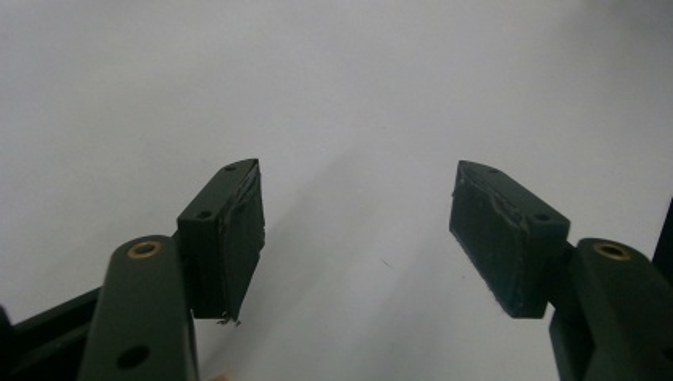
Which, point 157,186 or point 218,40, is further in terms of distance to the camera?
point 218,40

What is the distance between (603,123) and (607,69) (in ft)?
0.167

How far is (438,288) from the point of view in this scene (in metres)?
0.145

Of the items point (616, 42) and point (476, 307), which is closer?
point (476, 307)

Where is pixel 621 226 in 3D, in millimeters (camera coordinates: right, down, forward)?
(152, 19, 182)

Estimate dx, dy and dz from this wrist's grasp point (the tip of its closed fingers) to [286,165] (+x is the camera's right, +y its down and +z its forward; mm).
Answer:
(-27, -6, 43)

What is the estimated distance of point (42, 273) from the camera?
0.115m

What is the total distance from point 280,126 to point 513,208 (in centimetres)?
10.8

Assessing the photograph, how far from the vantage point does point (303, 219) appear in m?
0.143

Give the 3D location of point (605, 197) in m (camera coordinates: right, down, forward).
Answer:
(0.148, 0.004, 0.187)

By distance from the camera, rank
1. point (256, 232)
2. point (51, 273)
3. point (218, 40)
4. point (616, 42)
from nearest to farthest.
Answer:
1. point (256, 232)
2. point (51, 273)
3. point (218, 40)
4. point (616, 42)

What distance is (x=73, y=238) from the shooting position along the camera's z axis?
0.397 feet

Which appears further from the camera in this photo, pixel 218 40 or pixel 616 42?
pixel 616 42

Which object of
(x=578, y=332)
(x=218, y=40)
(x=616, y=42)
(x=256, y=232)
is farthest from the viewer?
(x=616, y=42)

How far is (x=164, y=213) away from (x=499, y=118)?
6.89 inches

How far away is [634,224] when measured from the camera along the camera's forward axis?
185 millimetres

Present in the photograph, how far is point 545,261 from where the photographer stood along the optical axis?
2.93 inches

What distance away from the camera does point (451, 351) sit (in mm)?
136

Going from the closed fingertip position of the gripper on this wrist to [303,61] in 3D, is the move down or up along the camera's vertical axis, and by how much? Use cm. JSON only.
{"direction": "up", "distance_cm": 6.1}

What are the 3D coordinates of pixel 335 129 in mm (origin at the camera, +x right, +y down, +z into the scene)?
(0, -29, 164)

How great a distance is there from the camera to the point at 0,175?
12.4cm

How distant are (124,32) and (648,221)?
0.938ft

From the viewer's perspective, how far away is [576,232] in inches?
6.83

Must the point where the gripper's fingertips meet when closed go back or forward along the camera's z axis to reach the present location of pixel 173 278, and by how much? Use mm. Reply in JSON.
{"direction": "back", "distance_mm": 45}

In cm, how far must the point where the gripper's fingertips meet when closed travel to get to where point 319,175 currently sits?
4.7

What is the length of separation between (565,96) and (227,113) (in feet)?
0.662
